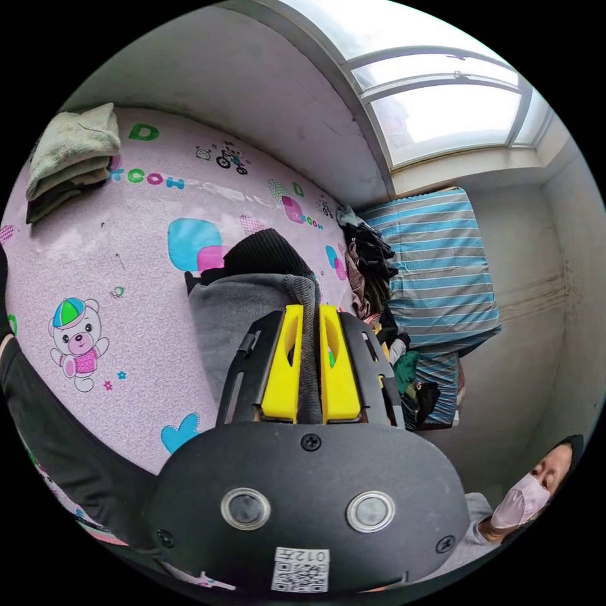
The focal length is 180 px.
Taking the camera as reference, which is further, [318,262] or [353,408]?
[318,262]

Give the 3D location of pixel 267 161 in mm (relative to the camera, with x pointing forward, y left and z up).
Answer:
(568, 149, 591)

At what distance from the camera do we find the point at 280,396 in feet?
0.218

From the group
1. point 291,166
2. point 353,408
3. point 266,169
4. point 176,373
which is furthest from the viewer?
point 291,166

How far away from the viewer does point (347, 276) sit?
966 millimetres

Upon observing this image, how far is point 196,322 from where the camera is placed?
0.947 ft

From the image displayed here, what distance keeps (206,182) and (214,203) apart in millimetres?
68

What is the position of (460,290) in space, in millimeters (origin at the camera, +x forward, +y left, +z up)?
(937, -1071, 120)

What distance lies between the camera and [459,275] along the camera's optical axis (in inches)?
36.65

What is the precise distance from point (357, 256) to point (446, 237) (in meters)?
0.720

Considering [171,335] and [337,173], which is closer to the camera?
[171,335]

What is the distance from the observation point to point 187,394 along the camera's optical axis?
0.822 ft

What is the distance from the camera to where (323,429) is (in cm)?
5.0

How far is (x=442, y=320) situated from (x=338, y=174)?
3.789 feet

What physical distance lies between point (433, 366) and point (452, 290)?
642 mm

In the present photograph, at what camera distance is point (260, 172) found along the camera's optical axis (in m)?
0.521

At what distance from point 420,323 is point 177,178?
1456 mm

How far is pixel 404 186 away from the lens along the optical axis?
105.3 centimetres

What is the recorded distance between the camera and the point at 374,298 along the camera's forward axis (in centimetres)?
96.0

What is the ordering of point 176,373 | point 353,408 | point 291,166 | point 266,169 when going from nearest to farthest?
point 353,408 < point 176,373 < point 266,169 < point 291,166

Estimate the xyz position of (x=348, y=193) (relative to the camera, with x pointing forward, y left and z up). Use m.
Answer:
(1.044, -0.300, 0.780)

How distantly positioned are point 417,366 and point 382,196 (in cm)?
138.4

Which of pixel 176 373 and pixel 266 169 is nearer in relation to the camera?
pixel 176 373
